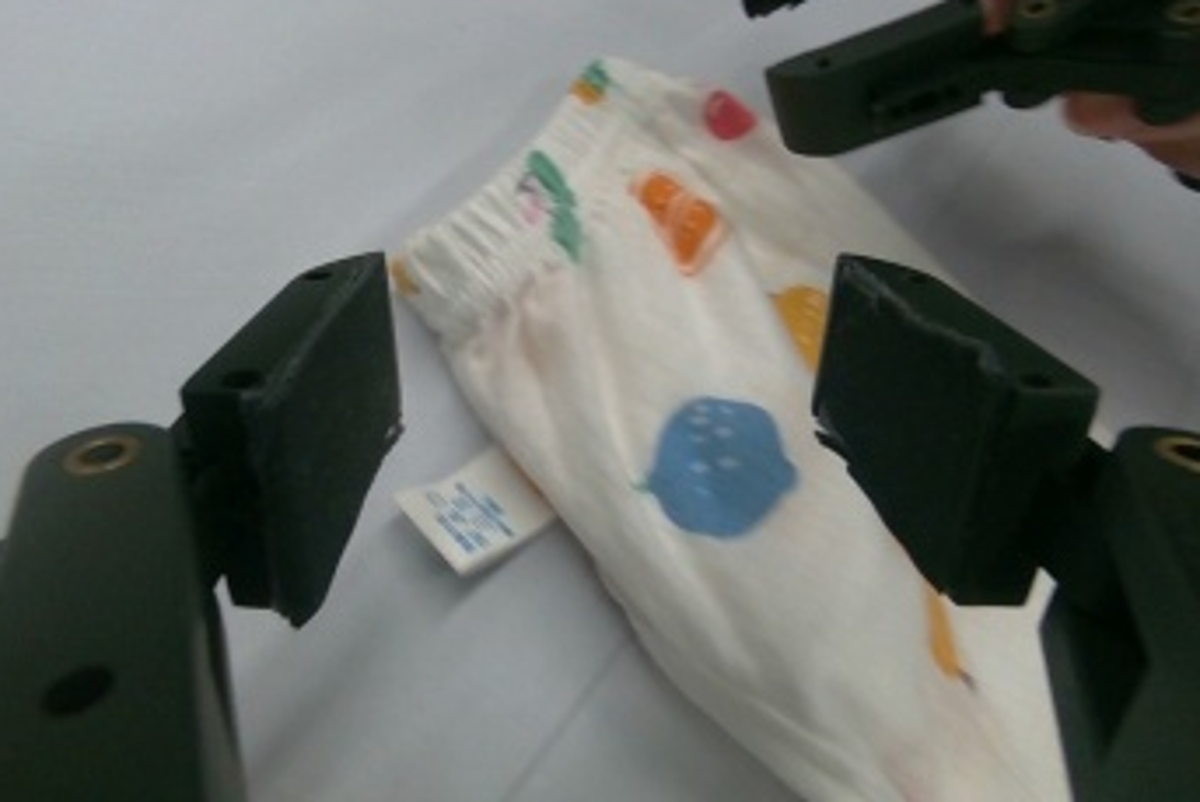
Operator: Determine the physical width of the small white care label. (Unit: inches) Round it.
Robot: approximately 1 inch
